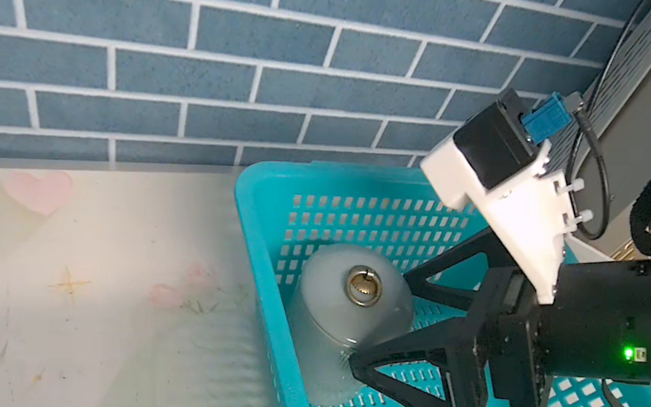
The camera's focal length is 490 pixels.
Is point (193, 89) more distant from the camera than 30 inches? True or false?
false
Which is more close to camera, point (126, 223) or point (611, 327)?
point (611, 327)
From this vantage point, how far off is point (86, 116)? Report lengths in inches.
~17.2 inches
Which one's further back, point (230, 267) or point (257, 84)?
point (257, 84)
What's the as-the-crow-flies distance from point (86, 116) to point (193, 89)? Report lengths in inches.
~3.8 inches
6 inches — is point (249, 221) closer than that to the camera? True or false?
false
